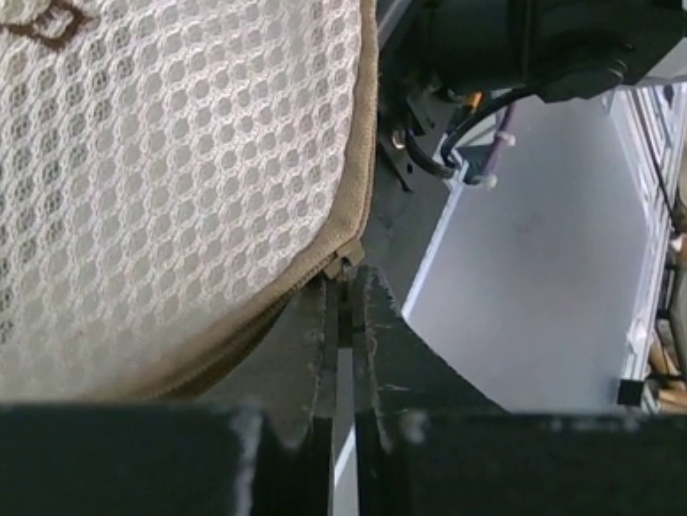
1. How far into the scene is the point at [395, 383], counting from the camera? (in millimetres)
87 millimetres.
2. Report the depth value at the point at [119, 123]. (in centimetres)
11.4 centimetres.
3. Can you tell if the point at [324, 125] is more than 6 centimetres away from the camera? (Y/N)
Y.
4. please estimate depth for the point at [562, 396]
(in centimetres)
60.1 centimetres.
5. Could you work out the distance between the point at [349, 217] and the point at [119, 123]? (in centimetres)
4.4 centimetres.
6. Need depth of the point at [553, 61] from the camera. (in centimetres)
35.4 centimetres.
